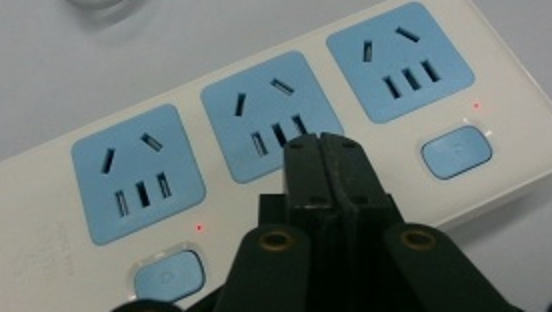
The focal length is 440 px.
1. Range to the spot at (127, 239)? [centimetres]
12.0 centimetres or so.
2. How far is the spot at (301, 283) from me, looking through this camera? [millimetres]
I'd say 62 millimetres.
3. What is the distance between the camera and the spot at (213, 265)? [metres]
It's roughly 0.115 metres from the lens.
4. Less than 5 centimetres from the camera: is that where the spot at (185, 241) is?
no
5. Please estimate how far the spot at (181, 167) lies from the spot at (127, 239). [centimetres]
Around 2.4 centimetres.
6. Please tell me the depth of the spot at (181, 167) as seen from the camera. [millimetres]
125 millimetres from the camera.
